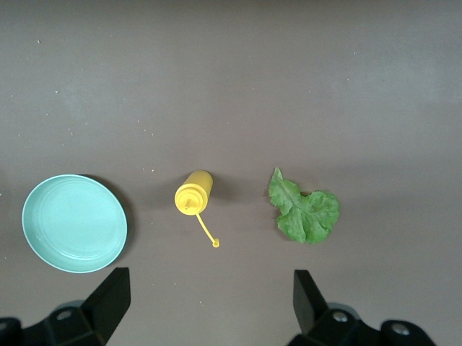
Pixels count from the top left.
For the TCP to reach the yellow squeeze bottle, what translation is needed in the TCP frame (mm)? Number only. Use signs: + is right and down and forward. [-45, -2, 231]
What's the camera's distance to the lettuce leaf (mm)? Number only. 547
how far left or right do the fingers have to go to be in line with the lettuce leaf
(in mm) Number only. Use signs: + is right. 160
